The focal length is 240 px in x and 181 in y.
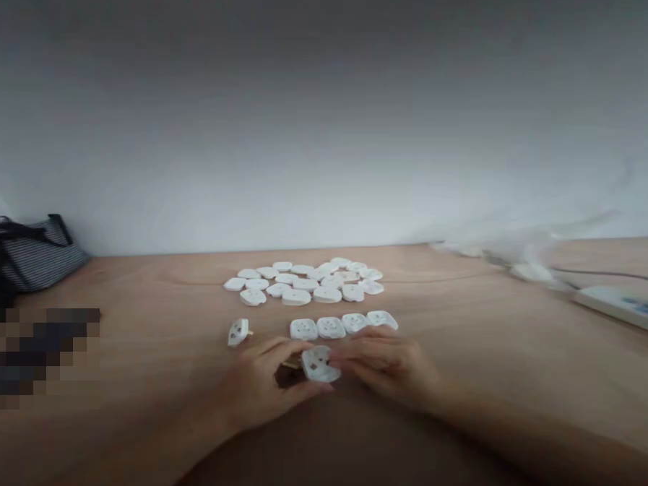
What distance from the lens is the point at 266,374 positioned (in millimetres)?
212

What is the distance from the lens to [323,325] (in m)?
0.35

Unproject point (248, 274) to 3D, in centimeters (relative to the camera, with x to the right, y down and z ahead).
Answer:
(-16.7, 9.1, 49.8)

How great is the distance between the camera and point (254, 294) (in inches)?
16.42

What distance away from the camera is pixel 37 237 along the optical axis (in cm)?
43.2

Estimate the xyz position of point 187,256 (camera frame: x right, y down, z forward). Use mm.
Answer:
(-372, 49, 599)

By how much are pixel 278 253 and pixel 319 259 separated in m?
0.12

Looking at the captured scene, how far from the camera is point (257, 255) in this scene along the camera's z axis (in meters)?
0.61

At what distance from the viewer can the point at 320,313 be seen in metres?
0.38

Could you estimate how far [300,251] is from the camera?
635 millimetres

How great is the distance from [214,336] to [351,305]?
0.23 meters

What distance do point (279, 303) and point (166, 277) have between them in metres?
0.29

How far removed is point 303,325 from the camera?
34.9 centimetres

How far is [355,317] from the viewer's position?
37.7 centimetres

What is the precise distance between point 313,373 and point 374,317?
6.39 inches

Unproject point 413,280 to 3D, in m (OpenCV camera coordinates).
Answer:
(0.180, 0.103, 0.507)
